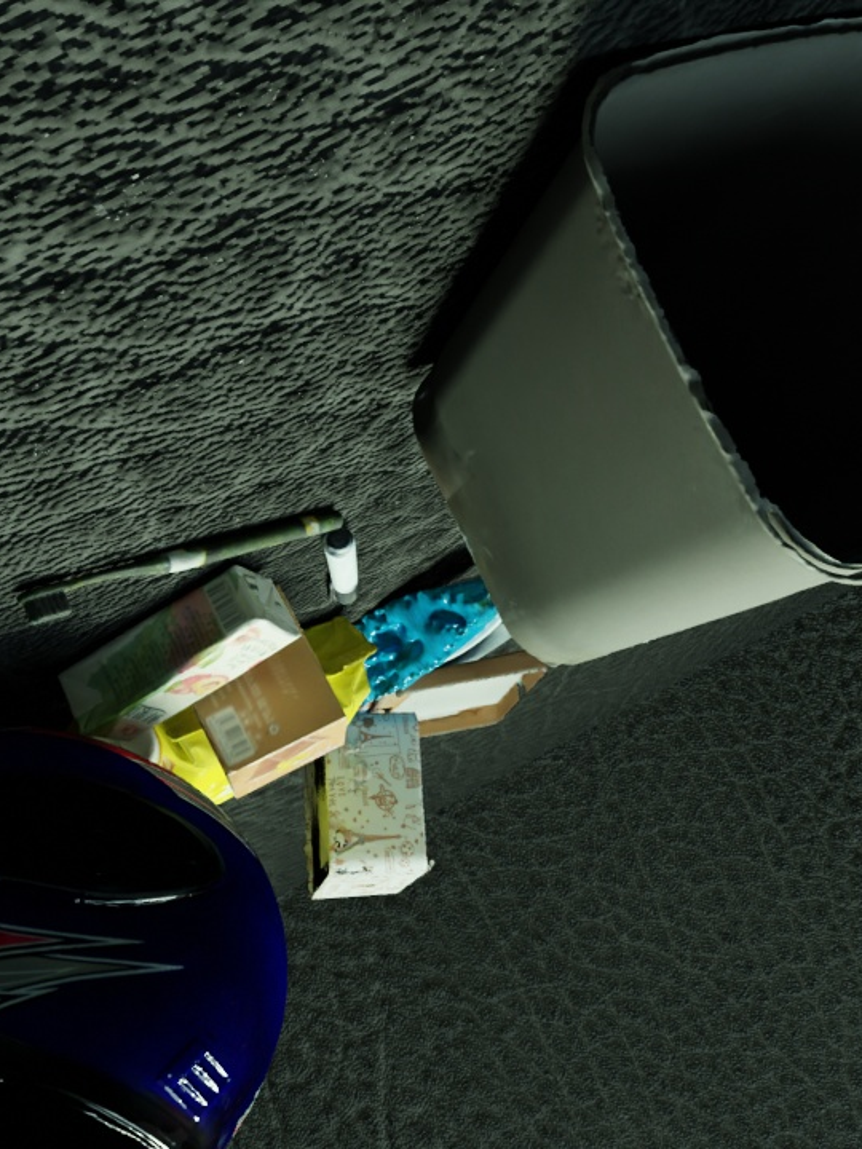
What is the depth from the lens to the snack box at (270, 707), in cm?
89.0
